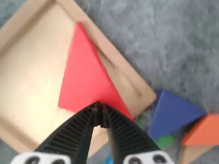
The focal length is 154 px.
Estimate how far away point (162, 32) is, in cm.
12.6
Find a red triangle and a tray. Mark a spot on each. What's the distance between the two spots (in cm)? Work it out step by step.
Red triangle: at (87, 78), depth ≈ 12.5 cm
Tray: at (116, 73), depth ≈ 13.0 cm
Difference in the image plane ≈ 2.4 cm
Depth difference = 13.0 - 12.5 = 0.5 cm
Total distance = √(difference in the image plane² + depth difference²) = √(2.4² + 0.5²) = 2.5 cm
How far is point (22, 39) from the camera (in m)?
0.124
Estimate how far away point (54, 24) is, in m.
0.122
